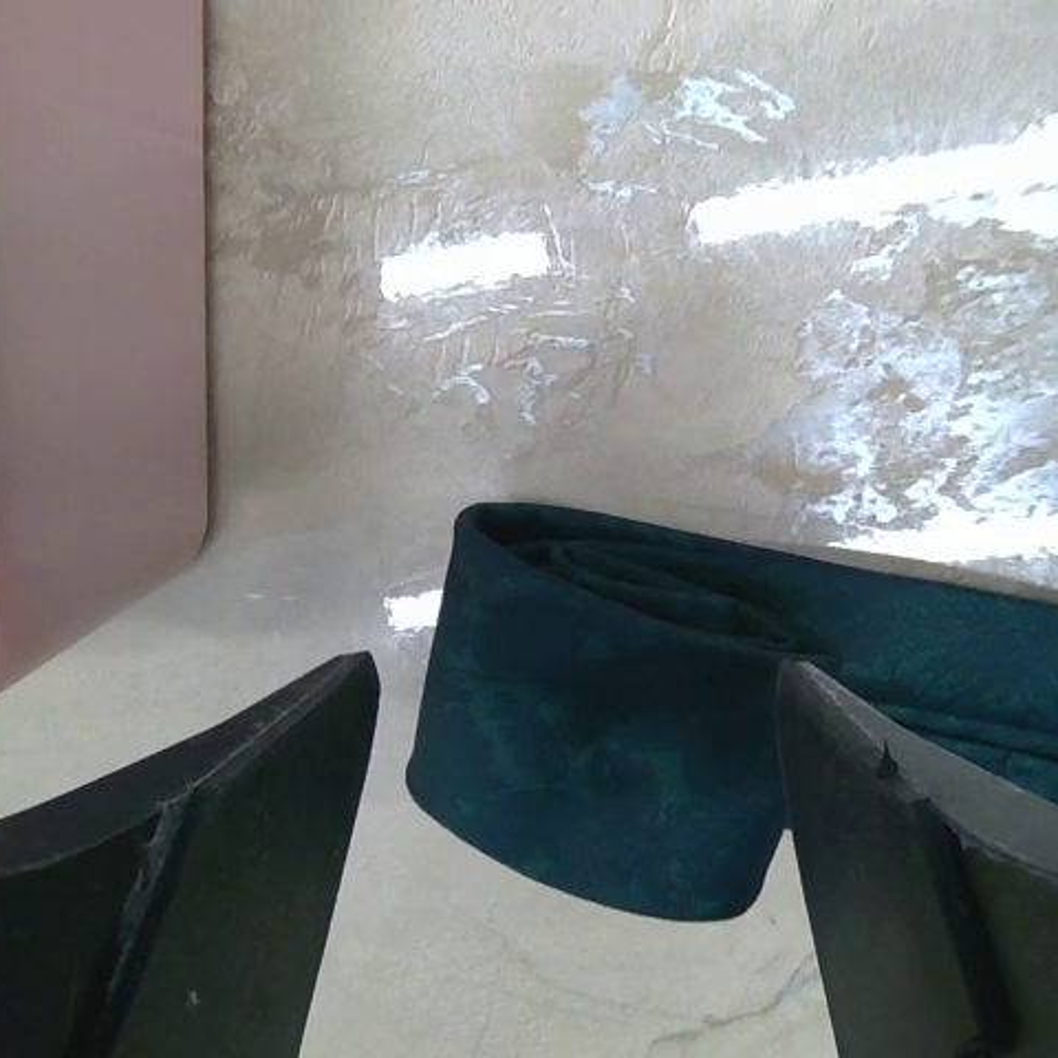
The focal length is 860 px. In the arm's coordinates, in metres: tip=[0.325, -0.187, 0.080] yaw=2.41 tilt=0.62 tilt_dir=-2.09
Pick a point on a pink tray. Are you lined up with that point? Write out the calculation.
Pink tray: pixel (60, 109)
Where the gripper would land if lowered straight down: (593, 634)
Offset right in the image ≈ -0.090 m
Offset up in the image ≈ 0.095 m
Image right, in the arm's axes = (cos(yaw), sin(yaw)) = (cos(2.41), sin(2.41)) = (-0.744, 0.668)
Image up, in the arm's axes = (-sin(yaw), cos(yaw)) = (-0.668, -0.744)
Move = offset right × image right + offset up × image up = -0.090 × (-0.744, 0.668) + 0.095 × (-0.668, -0.744) = (0.003, -0.131) m
New position = tip + move = (0.325, -0.187) + (0.003, -0.131) = (0.328, -0.318) m
Distance to move = √(0.003² + (-0.131)²) = 0.131 m
Lined up (within 0.02 m)? 0.131 ≥ 0.02, so no
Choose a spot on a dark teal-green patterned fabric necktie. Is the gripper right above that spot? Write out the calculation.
Dark teal-green patterned fabric necktie: pixel (598, 748)
Where the gripper would land if lowered straight down: (593, 634)
Offset right in the image ≈ 0.001 m
Offset up in the image ≈ -0.023 m
Image right, in the arm's axes = (cos(yaw), sin(yaw)) = (cos(2.41), sin(2.41)) = (-0.744, 0.668)
Image up, in the arm's axes = (-sin(yaw), cos(yaw)) = (-0.668, -0.744)
Move = offset right × image right + offset up × image up = 0.001 × (-0.744, 0.668) + (-0.023) × (-0.668, -0.744) = (0.015, 0.018) m
New position = tip + move = (0.325, -0.187) + (0.015, 0.018) = (0.340, -0.169) m
Distance to move = √(0.015² + 0.018²) = 0.023 m
Lined up (within 0.02 m)? 0.023 ≥ 0.02, so no
